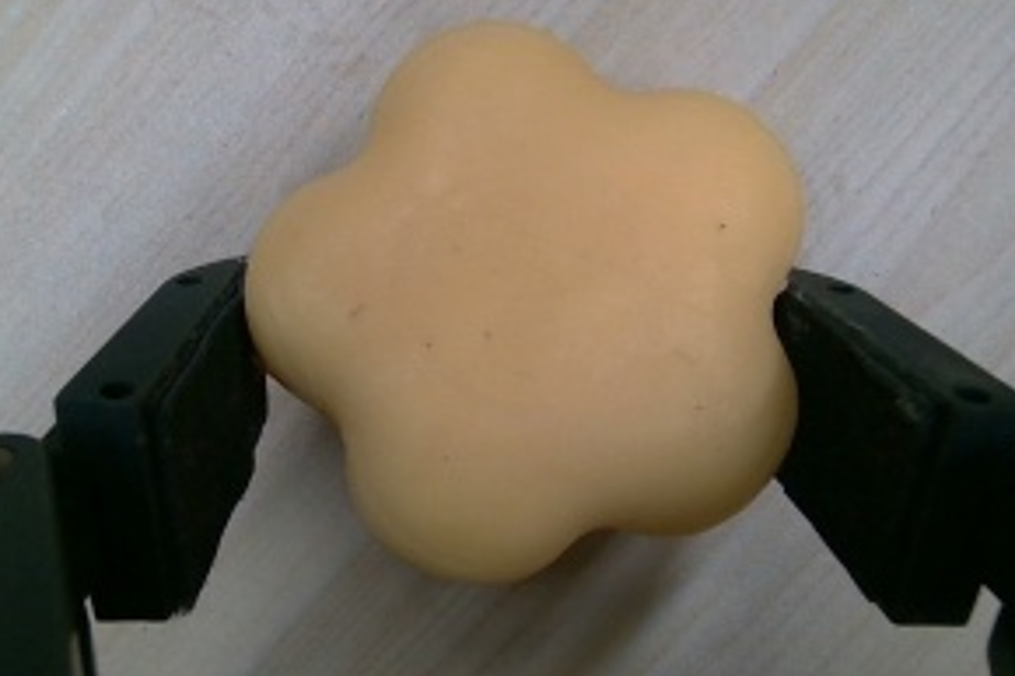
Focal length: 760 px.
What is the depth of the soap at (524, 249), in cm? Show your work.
Real size ≈ 6.1 cm
Endpoints: (508, 578), (535, 29)
Size in pixels = √((535 - 508)² + (578 - 29)²) = 550 px
Distance = focal length × real size / size in pixels = 760 × 6.1 / 550 = 8.4 cm
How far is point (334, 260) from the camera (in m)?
0.081
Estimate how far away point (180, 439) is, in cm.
7.3
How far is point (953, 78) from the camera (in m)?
0.120
